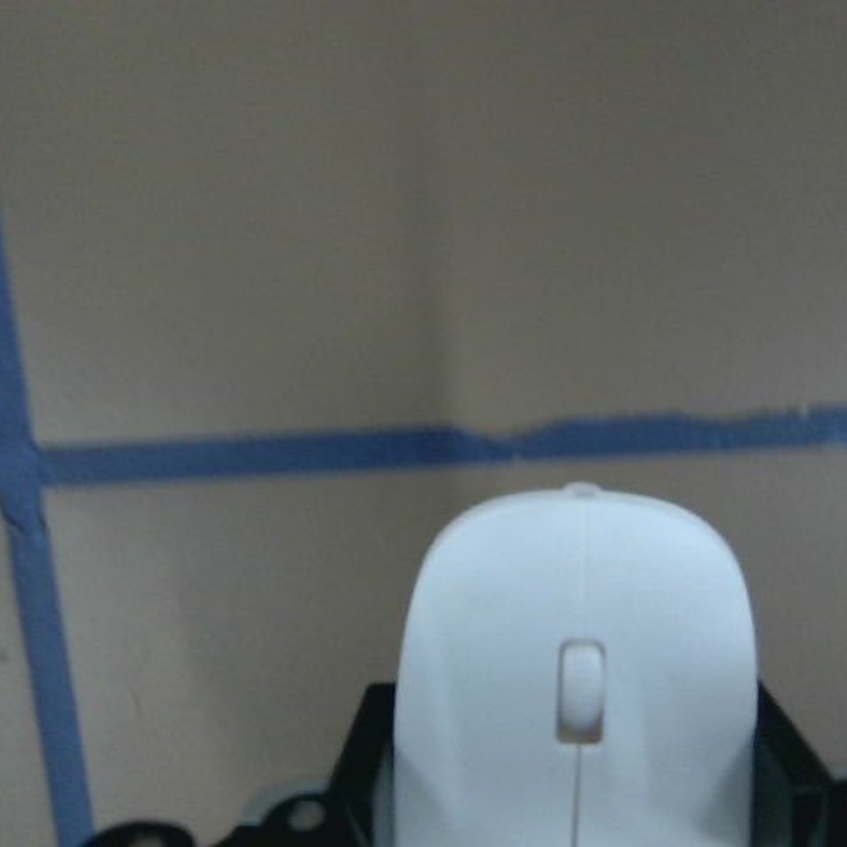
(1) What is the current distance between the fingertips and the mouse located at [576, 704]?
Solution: 3.2 centimetres
